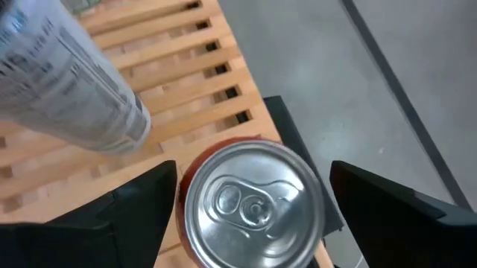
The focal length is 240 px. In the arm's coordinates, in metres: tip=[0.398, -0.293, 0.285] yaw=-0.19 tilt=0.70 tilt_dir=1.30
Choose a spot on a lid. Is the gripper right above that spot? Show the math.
Lid: at (253, 201)
Where the gripper would land: (260, 172)
Offset right in the image ≈ -0.008 m
Offset up in the image ≈ -0.015 m
Image right, in the arm's axes = (cos(yaw), sin(yaw)) = (cos(-0.19), sin(-0.19)) = (0.982, -0.189)
Image up, in the arm's axes = (-sin(yaw), cos(yaw)) = (0.189, 0.982)
Move = offset right × image right + offset up × image up = -0.008 × (0.982, -0.189) + (-0.015) × (0.189, 0.982) = (-0.011, -0.013) m
New position = tip + move = (0.398, -0.293) + (-0.011, -0.013) = (0.387, -0.306) m
Length of the move = √((-0.011)² + (-0.013)²) = 0.017 m
Lined up (within 0.02 m)? 0.017 < 0.02, so yes
